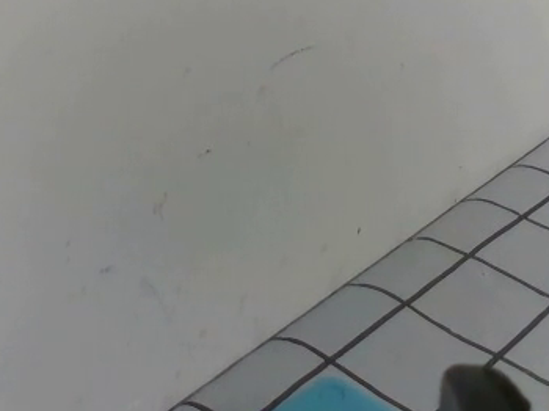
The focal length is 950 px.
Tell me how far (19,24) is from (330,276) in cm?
18.6

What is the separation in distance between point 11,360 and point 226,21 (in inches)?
4.56

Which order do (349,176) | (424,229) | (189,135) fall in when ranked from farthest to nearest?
(424,229), (349,176), (189,135)

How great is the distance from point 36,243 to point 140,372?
0.228ft

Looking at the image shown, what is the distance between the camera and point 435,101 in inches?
15.64

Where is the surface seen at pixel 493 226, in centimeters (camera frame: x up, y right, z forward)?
(-0.9, 9.7, 42.9)

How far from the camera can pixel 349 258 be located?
38.5 centimetres

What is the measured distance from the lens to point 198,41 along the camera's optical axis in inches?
10.91

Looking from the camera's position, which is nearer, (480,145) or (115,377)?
(115,377)

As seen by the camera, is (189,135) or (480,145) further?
(480,145)

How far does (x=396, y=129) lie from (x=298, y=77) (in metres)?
0.07

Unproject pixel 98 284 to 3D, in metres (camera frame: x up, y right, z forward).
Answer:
(-0.023, -0.052, 0.279)

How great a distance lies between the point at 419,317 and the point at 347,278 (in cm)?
3.9

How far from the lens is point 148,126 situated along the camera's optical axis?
273mm

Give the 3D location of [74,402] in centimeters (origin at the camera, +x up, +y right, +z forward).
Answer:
(-6.0, -6.1, 28.8)

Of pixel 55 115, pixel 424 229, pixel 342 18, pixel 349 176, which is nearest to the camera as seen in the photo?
pixel 55 115

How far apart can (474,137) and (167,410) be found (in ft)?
0.66

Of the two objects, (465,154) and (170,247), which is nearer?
(170,247)

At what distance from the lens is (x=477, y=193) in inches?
17.84

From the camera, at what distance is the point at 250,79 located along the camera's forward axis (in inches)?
11.83

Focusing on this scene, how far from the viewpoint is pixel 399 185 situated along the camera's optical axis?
39.7 cm

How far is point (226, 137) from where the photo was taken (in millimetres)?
301

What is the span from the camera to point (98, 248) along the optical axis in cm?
27.4
